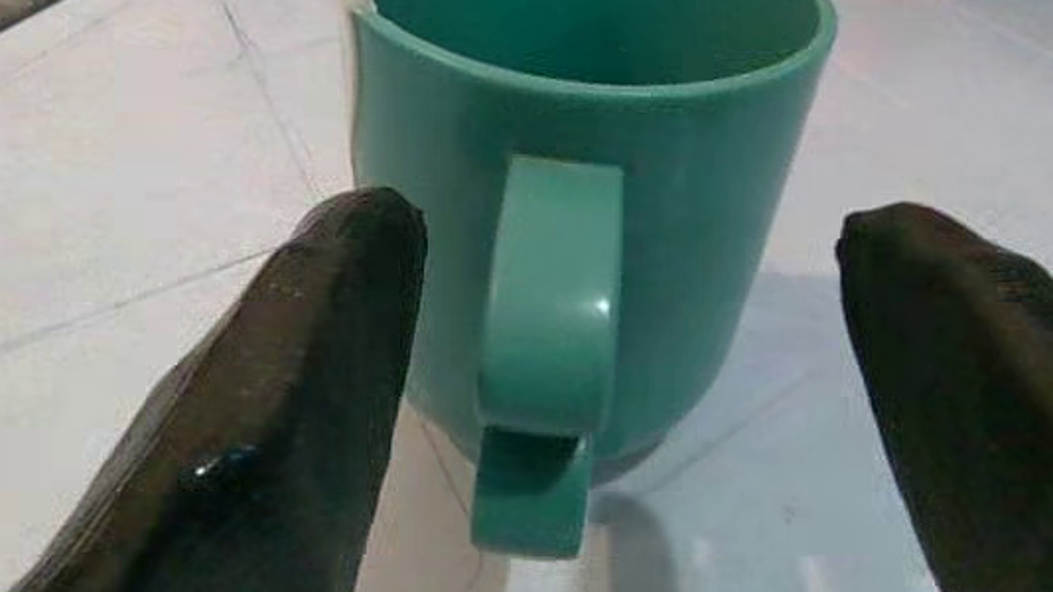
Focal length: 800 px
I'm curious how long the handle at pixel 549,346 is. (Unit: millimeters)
49

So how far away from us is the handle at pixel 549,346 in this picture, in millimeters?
85

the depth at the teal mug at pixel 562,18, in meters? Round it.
0.18

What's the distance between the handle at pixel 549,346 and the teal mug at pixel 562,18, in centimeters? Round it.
11

